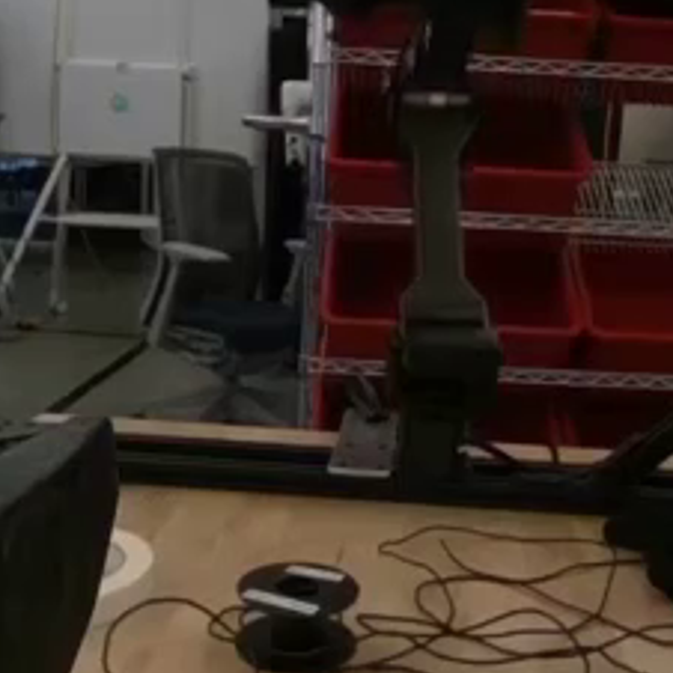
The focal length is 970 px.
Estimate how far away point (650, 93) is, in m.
1.915
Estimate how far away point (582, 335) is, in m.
1.972
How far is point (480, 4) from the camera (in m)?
0.615
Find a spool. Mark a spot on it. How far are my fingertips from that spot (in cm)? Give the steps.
Where the fingertips would meet: at (474, 466), depth ~ 11.0 cm
Spool: at (296, 641), depth ~ 51.0 cm
Ahead = object depth - fingertip depth = 51.0 - 11.0 = 40.0 cm
Right of the fingertips ~ -5.7 cm
Down from the fingertips ~ 16.3 cm
Straight-line distance = sqrt(ahead**2 + right**2 + down**2) = sqrt(40.0**2 + (-5.7)**2 + 16.3**2) = 43.6 cm
